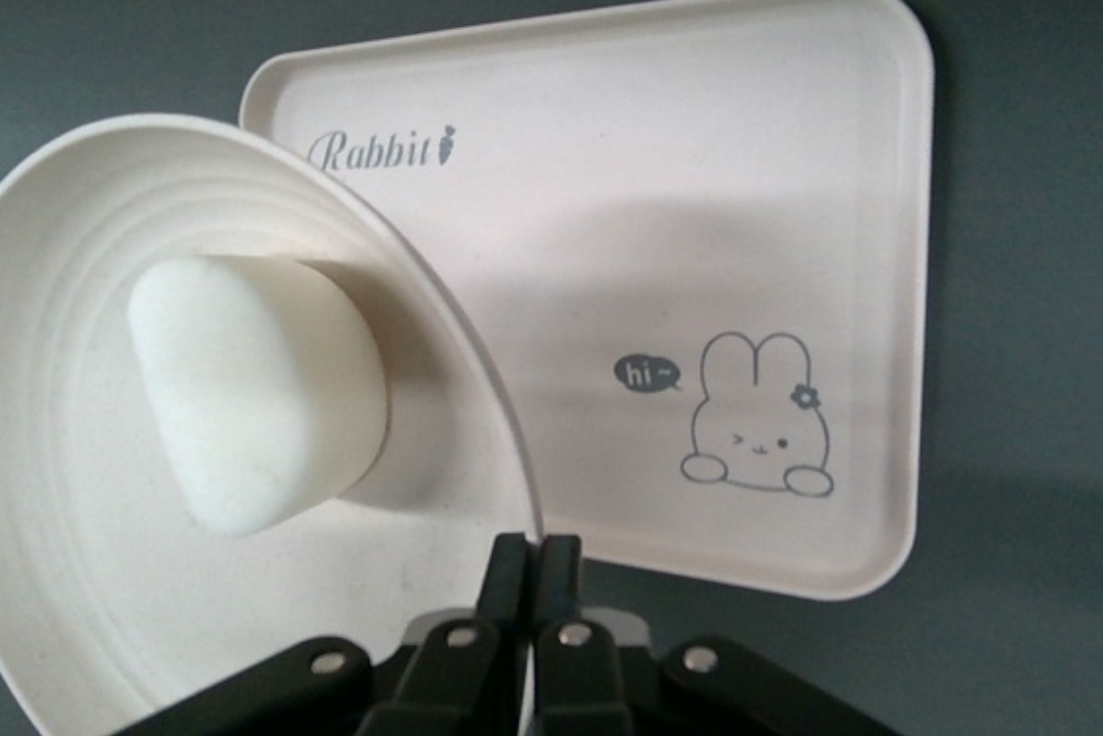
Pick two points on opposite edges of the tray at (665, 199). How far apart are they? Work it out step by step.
Physical size ~ 22.1 cm
Opposite edges: (576, 15), (652, 567)
Size in the image = sqrt((652 - 576)**2 + (567 - 15)**2) = 557 px
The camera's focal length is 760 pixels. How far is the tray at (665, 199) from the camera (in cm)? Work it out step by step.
Depth = focal length * physical size / size in the image = 760 * 22.1 / 557 = 30.2 cm
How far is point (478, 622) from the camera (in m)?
0.124
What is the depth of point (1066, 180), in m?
0.235
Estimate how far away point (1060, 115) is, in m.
0.233
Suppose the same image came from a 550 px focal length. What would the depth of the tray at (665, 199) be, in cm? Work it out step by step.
Depth = focal length * physical size / size in the image = 550 * 22.1 / 557 = 21.8 cm
